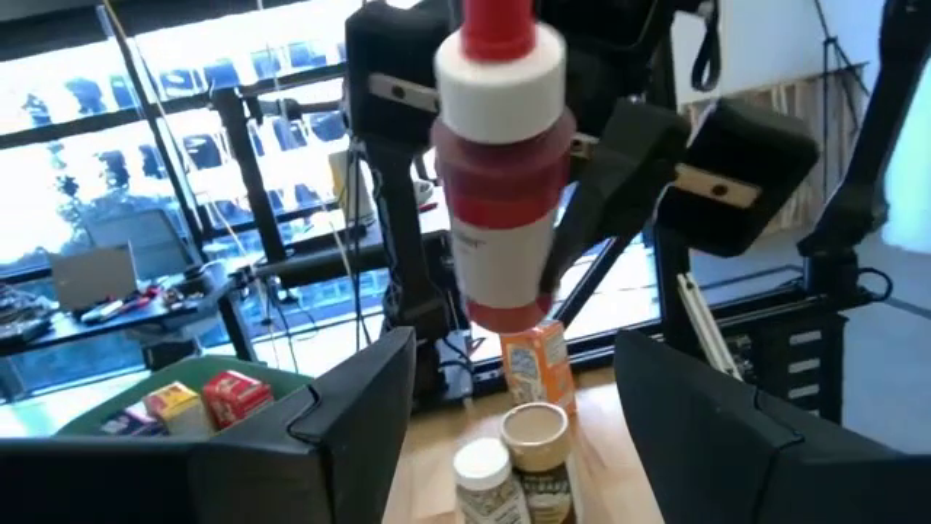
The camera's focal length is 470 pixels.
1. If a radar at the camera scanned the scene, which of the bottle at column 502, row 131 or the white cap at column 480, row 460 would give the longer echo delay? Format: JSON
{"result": "the white cap"}
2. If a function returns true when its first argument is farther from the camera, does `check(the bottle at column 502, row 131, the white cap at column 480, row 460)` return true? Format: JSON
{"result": "no"}
